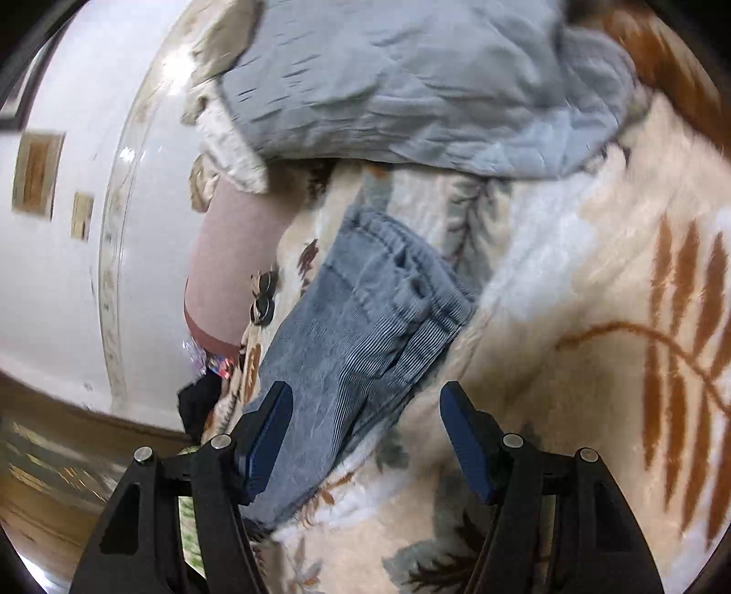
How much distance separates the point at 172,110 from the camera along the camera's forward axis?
1.592ft

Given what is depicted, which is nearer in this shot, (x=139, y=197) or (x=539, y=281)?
(x=539, y=281)

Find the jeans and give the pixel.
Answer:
(357, 329)

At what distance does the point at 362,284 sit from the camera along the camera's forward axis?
24.9 cm

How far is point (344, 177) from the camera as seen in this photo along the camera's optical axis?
363 mm

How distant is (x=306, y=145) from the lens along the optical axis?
0.903ft

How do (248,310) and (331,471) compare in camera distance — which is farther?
(248,310)

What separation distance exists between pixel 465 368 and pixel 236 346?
675 millimetres

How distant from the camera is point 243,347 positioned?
62.9cm

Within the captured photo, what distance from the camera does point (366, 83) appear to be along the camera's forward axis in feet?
0.513

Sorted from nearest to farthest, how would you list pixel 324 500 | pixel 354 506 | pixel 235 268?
pixel 354 506 < pixel 324 500 < pixel 235 268

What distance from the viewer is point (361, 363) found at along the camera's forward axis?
0.177m

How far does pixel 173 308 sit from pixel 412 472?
104.2 centimetres

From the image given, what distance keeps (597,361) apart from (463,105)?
0.539 feet

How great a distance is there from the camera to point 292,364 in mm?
295

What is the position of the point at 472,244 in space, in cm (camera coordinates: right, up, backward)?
(6.9, 4.5, -16.7)

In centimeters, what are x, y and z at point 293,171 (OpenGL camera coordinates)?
(-13.6, 27.3, -47.5)

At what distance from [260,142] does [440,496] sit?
16.92 inches
